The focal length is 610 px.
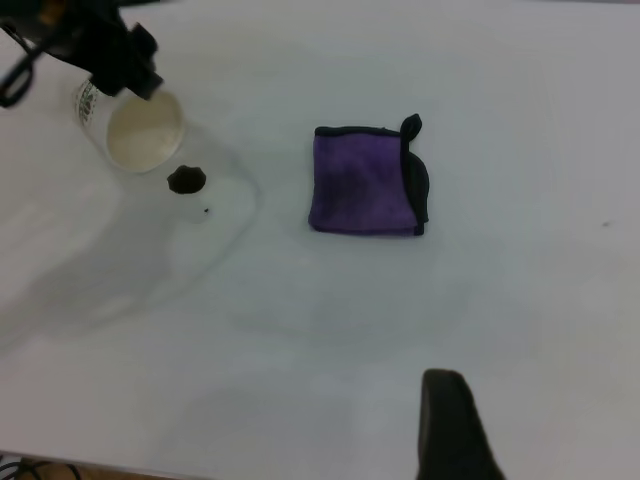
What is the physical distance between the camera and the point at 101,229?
588mm

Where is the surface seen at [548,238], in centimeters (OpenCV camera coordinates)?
(20.7, -0.6, 54.2)

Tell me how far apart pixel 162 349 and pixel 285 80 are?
12.70 inches

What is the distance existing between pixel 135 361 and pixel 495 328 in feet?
0.990

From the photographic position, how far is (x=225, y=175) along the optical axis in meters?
0.608

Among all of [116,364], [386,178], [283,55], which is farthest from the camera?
[283,55]

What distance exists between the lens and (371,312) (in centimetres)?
52.0

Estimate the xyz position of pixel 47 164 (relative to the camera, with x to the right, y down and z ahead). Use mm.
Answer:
(-276, -84, 635)

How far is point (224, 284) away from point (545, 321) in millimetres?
275

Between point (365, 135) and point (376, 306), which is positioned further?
point (365, 135)

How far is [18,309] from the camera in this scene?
0.551 meters

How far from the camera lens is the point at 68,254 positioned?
57.6cm

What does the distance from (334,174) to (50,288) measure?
0.284 meters

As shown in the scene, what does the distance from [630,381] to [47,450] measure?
45.7 centimetres

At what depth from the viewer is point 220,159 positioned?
2.032 feet

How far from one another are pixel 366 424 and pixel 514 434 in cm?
11.0

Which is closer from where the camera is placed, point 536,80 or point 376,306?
point 376,306

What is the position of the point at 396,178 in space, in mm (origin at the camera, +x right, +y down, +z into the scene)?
(79, -64, 584)

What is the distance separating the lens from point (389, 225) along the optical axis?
55.9 cm

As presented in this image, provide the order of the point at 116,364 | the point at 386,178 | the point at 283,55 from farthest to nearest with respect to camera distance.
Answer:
the point at 283,55, the point at 386,178, the point at 116,364

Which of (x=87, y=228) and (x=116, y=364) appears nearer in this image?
(x=116, y=364)

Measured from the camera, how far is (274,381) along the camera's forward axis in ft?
1.628

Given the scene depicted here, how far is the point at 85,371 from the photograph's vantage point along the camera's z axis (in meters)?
0.515
